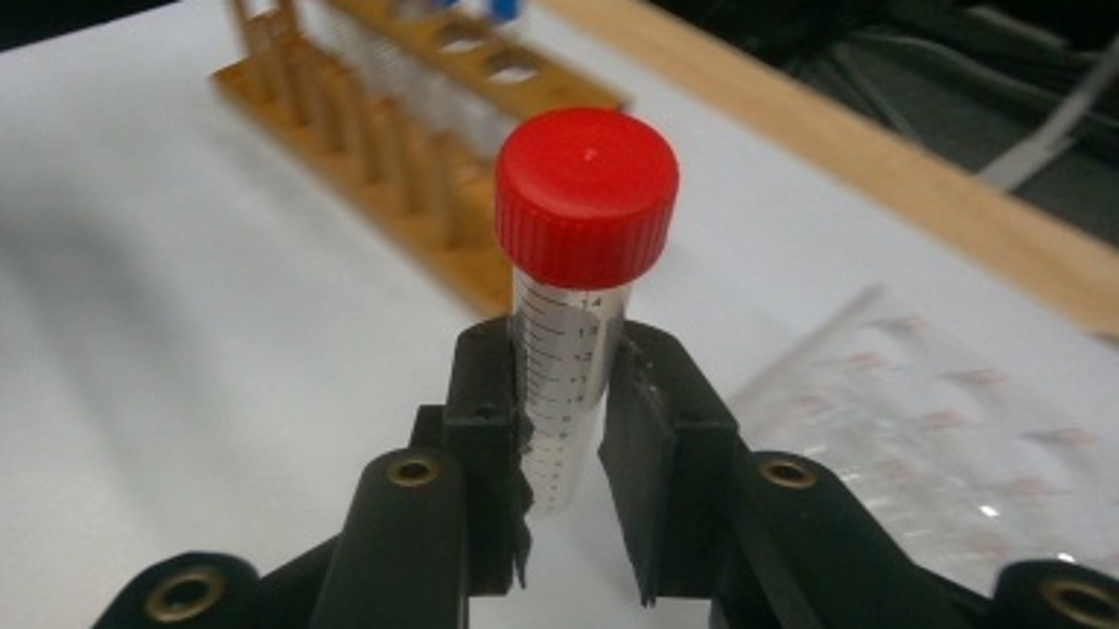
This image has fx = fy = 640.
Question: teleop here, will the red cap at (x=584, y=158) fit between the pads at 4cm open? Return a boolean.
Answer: true

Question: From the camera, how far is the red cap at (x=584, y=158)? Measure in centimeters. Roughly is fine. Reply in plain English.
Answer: It's about 6cm away.

